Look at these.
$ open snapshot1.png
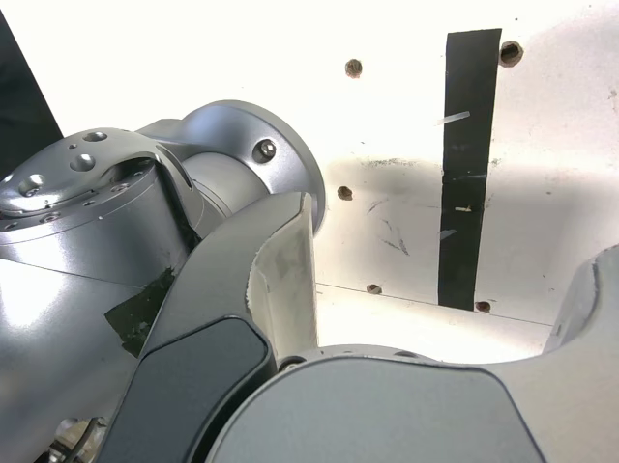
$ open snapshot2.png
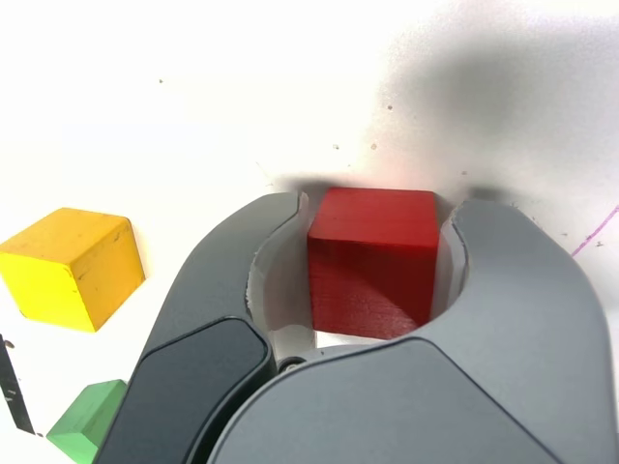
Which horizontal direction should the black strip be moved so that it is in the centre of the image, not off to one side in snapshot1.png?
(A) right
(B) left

B

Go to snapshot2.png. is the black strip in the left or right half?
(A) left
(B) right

A

